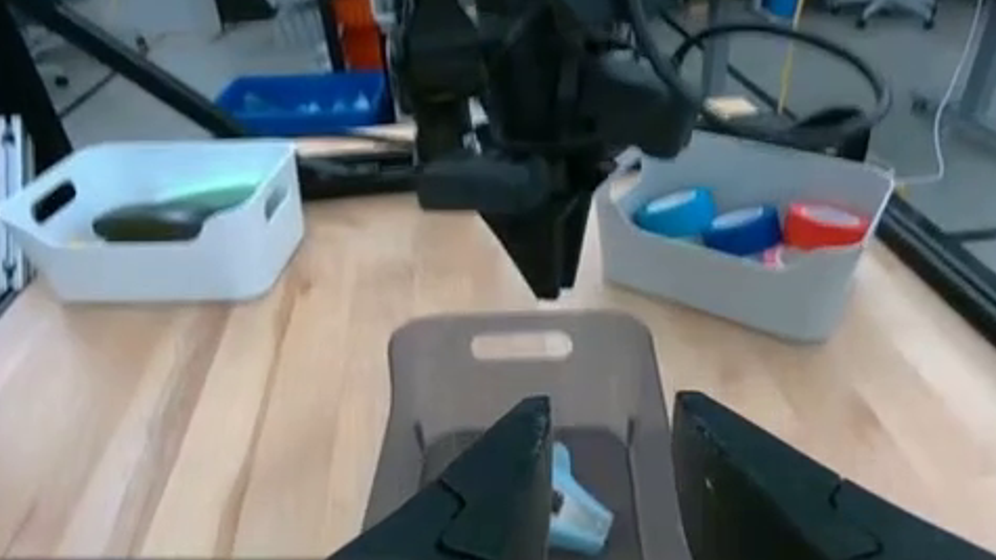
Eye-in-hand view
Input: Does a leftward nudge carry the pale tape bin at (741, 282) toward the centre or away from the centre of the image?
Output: toward the centre
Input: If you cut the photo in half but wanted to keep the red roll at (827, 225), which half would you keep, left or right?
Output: right
